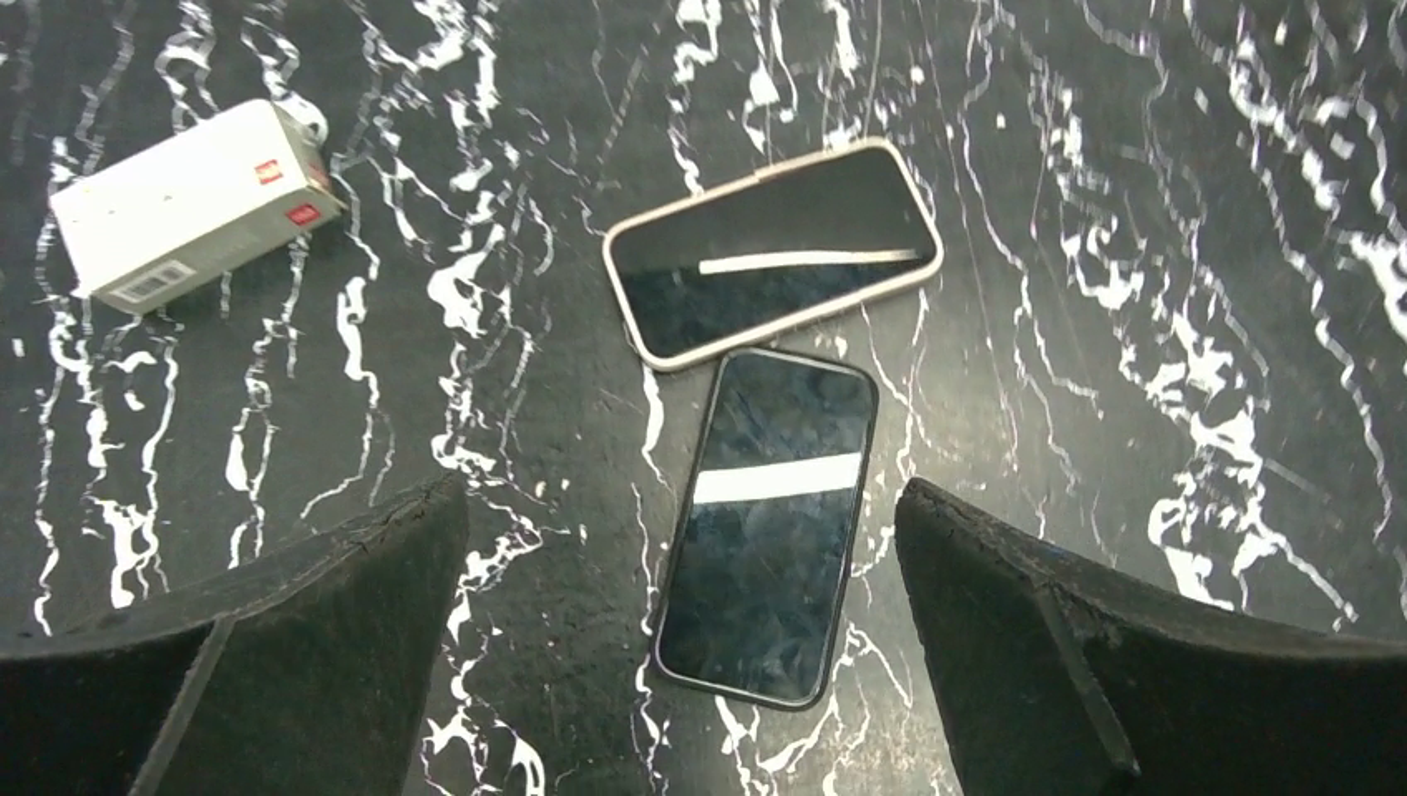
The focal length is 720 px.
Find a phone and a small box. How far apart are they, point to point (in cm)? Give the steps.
Phone: pixel (769, 514), depth ≈ 31.0 cm
Small box: pixel (213, 198), depth ≈ 32.8 cm
Difference across the image ≈ 29.2 cm
Depth difference = 32.8 − 31.0 = 1.8 cm
Total distance = √(difference across the image² + depth difference²) = √(29.2² + 1.8²) = 29.3 cm
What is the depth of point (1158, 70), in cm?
36.3
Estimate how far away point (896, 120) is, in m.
0.362
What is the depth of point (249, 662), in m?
0.076
